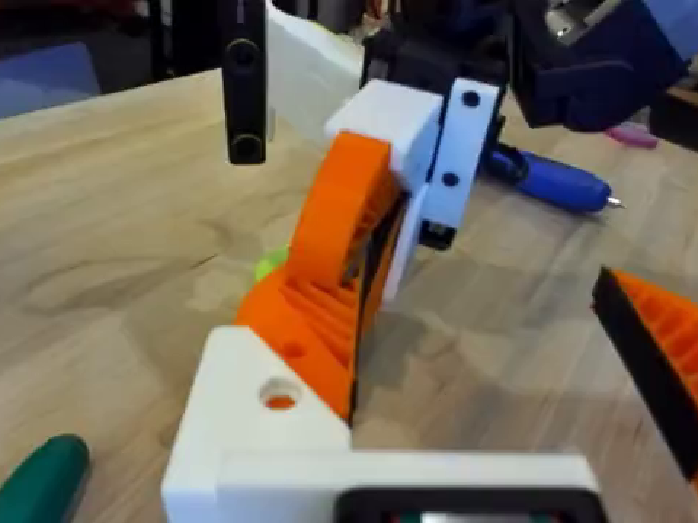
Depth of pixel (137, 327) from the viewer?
Approximately 365 millimetres.

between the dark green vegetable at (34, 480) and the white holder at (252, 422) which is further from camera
The more distant is the dark green vegetable.

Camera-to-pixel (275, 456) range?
About 90 millimetres.

